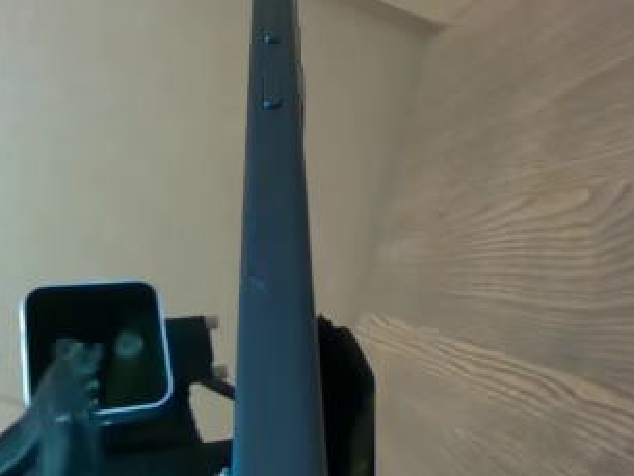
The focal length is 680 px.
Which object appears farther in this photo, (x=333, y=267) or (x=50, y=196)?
(x=333, y=267)

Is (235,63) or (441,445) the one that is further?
(235,63)

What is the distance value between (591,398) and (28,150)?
71.5 centimetres

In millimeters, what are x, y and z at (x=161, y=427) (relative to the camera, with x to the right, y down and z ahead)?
(-47, 57, 201)

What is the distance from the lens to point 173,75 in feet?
2.925

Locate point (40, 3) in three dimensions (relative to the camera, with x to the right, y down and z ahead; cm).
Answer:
(-35.0, -29.7, 85.1)

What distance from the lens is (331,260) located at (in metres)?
0.938

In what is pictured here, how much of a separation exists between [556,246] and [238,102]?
55.1 cm

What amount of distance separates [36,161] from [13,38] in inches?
6.15

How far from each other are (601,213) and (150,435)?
0.335 m

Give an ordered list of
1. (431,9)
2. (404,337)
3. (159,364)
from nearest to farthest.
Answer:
1. (159,364)
2. (404,337)
3. (431,9)

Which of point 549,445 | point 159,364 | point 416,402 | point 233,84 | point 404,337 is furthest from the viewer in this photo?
point 233,84

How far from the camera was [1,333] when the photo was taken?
0.813 metres

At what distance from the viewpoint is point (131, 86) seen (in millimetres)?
875

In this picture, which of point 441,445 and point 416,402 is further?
point 416,402

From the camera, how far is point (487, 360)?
520 millimetres

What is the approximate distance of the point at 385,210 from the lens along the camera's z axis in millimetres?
904

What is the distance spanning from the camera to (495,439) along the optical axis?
47.8 centimetres

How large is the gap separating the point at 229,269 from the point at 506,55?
1.443ft

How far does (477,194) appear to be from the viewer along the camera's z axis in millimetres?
631

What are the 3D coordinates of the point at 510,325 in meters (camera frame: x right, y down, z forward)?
(0.143, 0.065, 0.503)

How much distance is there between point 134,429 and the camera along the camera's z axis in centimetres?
19.8

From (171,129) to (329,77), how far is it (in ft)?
0.768
